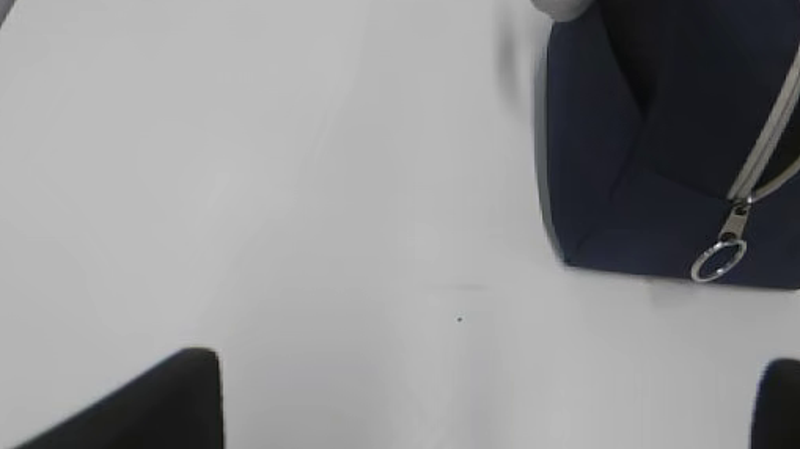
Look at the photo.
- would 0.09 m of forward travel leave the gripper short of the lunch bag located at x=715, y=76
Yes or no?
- Yes
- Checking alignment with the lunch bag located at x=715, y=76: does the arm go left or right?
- Right
